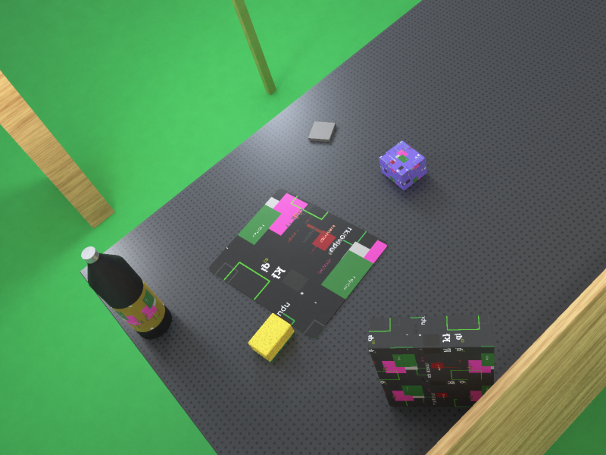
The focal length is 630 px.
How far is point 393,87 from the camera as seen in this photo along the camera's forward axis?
1745 millimetres

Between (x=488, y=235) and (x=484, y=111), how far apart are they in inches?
14.95

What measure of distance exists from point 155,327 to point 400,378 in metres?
0.600

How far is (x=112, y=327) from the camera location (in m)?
2.378

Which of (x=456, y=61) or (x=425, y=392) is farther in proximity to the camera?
(x=456, y=61)

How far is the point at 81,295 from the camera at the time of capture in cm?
250.0

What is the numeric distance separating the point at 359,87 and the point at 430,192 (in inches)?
17.05

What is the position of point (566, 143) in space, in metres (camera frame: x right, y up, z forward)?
(0.630, 0.200, 1.503)

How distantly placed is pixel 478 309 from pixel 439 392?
9.35 inches

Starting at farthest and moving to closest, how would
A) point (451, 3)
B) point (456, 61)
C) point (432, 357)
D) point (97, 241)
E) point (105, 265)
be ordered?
point (97, 241)
point (451, 3)
point (456, 61)
point (105, 265)
point (432, 357)

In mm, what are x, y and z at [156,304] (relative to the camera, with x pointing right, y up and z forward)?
(-329, -173, 1414)

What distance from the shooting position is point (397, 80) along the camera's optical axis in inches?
69.24

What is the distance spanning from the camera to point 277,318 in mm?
1373

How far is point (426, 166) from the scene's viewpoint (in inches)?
60.23

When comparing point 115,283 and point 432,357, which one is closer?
point 432,357

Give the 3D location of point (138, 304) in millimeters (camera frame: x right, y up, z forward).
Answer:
(-354, -165, 1355)

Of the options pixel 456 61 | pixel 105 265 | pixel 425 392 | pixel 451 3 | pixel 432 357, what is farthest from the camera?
pixel 451 3

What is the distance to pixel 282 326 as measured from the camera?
135.9 centimetres

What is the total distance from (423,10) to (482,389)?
1217 millimetres

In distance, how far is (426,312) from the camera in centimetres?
134.3

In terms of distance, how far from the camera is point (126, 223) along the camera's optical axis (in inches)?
104.80

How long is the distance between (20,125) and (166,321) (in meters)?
1.172
